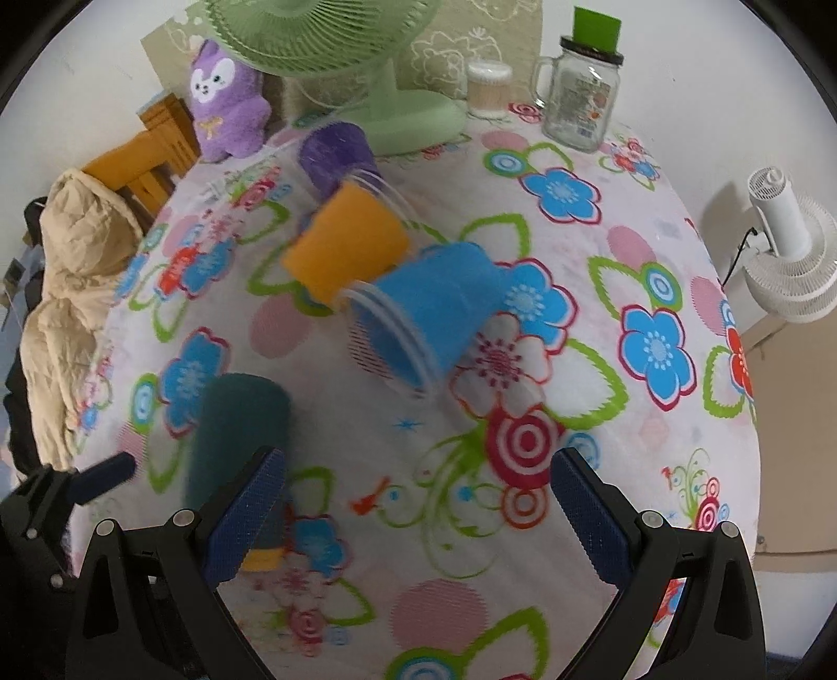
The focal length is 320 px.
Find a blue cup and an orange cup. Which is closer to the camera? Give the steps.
Blue cup: at (419, 317), depth ≈ 14.8 cm
Orange cup: at (355, 239), depth ≈ 18.7 cm
Comparison: 14.8 < 18.7
Closer to the camera: blue cup
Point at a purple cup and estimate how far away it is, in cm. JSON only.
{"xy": [335, 149], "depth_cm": 23.0}
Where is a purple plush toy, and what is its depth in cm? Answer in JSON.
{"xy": [230, 112], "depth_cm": 28.7}
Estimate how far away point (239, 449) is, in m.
0.154
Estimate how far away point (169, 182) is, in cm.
46.2
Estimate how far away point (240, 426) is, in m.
0.160
